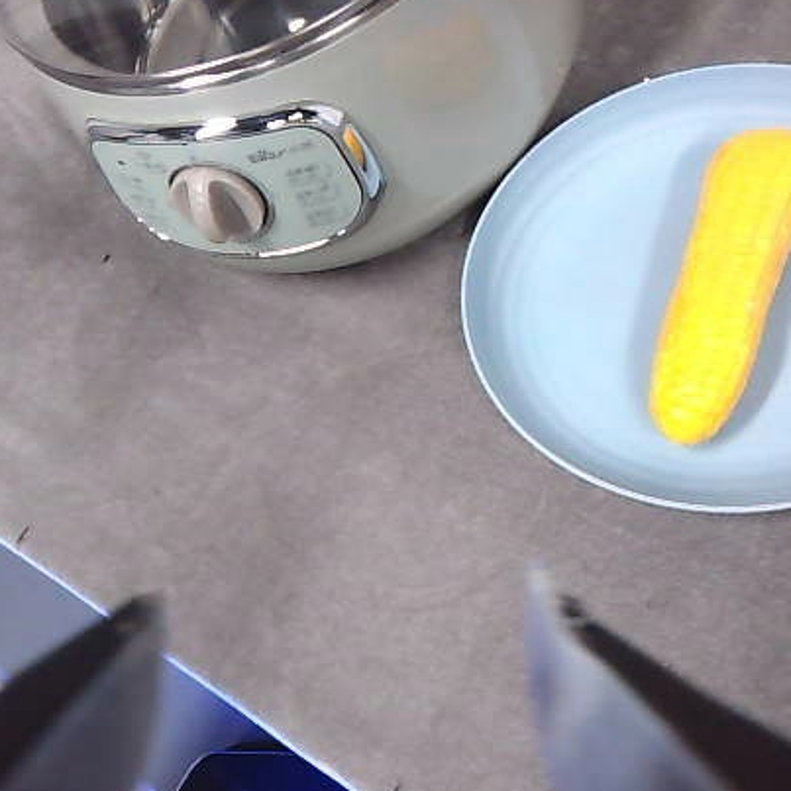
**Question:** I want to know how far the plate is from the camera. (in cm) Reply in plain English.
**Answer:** Along the camera's viewing axis, the plate is 39.1 centimetres out.

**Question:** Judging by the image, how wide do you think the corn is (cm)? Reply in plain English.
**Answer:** To fit around the corn, the fingers should spread 3.4 centimetres.

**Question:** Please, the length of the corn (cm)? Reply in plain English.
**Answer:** Judging from the image, the corn is about 13.2 centimetres long.

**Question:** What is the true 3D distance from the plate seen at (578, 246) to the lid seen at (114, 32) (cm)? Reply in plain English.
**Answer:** In the real scene, the plate seen at (578, 246) and the lid seen at (114, 32) are separated by 24.3 centimetres, point to point.

